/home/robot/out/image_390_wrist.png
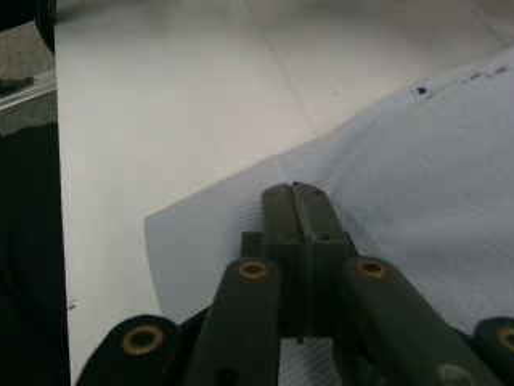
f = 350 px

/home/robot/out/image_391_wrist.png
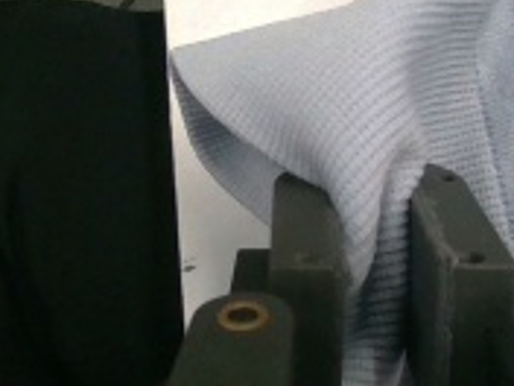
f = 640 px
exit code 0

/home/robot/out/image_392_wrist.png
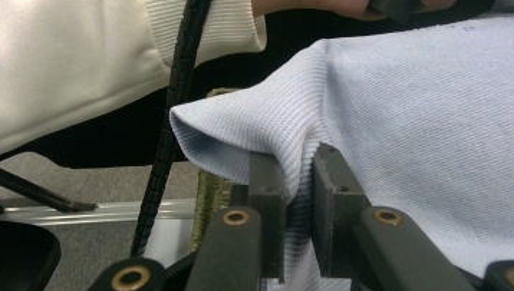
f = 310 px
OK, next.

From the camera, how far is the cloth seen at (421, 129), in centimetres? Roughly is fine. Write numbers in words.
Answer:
twelve centimetres
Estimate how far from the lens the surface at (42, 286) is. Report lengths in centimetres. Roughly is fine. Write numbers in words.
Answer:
twenty-four centimetres
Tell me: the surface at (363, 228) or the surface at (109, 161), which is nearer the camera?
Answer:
the surface at (363, 228)
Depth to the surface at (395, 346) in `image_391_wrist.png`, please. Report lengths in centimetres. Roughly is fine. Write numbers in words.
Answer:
nine centimetres
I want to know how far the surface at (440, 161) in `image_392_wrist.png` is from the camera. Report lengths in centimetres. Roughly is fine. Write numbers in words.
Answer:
twelve centimetres
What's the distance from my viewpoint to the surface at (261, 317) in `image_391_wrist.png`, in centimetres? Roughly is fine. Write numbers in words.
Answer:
seven centimetres
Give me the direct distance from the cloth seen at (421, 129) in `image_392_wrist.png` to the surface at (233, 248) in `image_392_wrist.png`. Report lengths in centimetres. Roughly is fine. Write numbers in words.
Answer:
ten centimetres
